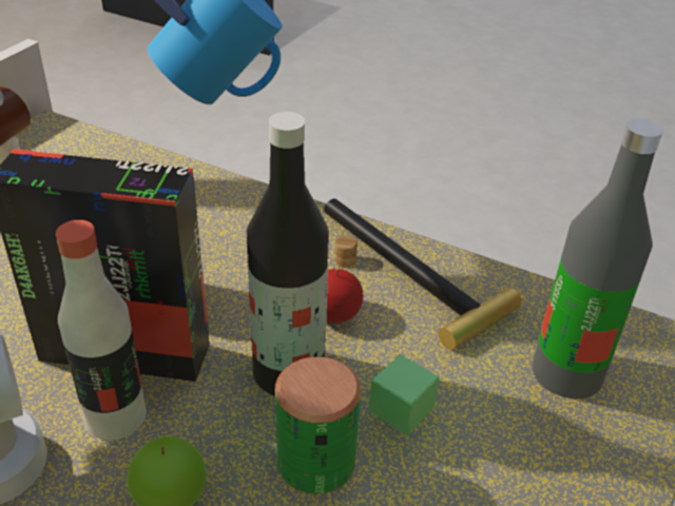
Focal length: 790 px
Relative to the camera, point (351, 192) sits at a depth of 239.3 cm.
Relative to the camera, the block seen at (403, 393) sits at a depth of 76.1 cm.
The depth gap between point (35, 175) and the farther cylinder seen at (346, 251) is 25.6 cm.
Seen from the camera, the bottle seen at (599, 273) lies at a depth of 72.2 cm.
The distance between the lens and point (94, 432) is 76.4 cm.
